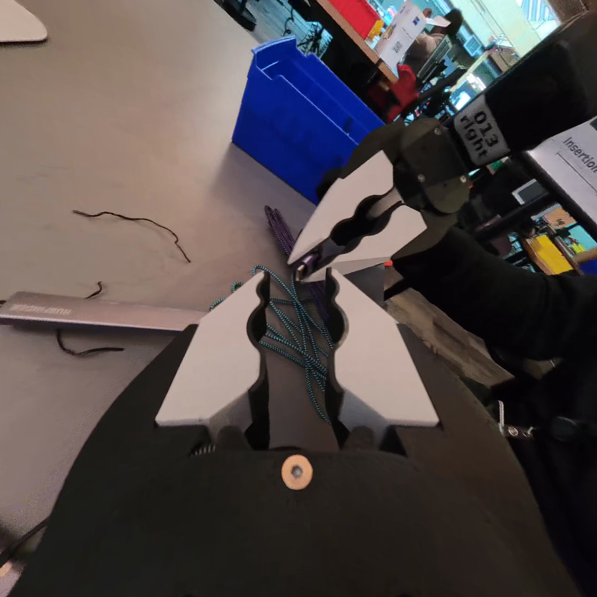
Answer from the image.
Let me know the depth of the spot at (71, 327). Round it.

roughly 15 centimetres

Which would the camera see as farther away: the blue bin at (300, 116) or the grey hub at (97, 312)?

the blue bin

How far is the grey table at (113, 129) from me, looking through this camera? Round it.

roughly 24 centimetres

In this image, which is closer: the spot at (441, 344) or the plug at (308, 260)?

the plug at (308, 260)

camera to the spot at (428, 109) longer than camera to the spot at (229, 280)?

yep

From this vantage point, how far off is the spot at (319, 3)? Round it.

roughly 124 centimetres

